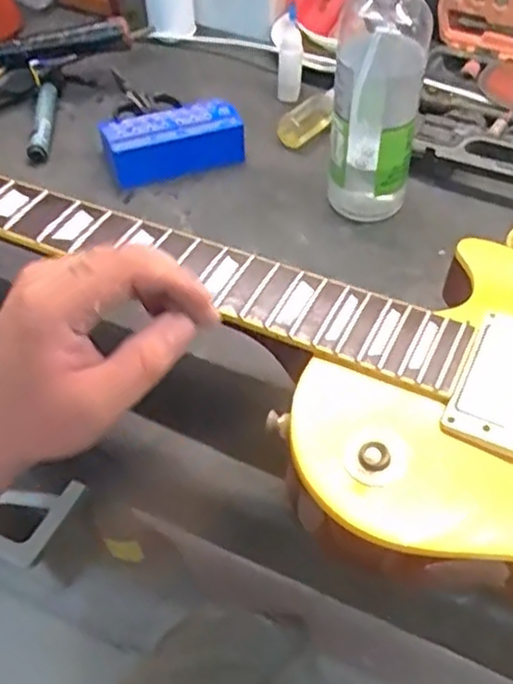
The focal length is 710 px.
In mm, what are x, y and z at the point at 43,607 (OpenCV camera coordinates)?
(-340, 427, 1142)

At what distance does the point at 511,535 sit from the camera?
1.110ft

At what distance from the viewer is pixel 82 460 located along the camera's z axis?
983 mm

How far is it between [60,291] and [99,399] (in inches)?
2.14

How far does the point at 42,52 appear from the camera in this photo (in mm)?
676

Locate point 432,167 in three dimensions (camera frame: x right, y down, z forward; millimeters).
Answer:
(154, -151, 619)

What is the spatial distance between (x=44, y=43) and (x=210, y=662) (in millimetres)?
555

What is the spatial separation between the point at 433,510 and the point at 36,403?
0.20m

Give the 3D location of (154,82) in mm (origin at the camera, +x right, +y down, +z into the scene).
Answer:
(-102, -262, 746)

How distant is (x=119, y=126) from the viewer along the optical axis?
62.2 cm

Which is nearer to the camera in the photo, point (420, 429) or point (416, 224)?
point (420, 429)

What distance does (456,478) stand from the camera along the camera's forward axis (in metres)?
0.35

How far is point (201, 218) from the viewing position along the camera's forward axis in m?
0.59

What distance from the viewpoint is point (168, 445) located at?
44.2 centimetres

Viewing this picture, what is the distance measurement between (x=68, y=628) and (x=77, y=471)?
12.35 inches

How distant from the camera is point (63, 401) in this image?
1.130 feet

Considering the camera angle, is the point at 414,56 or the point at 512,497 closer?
the point at 512,497

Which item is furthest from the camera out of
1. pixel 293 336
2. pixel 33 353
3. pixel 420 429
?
pixel 293 336

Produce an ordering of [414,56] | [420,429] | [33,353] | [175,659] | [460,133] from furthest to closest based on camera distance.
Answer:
[460,133], [175,659], [414,56], [420,429], [33,353]

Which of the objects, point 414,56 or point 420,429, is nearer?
point 420,429

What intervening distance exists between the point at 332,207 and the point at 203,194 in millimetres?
109

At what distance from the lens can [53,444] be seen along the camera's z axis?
0.35 m

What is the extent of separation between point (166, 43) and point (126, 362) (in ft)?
1.74
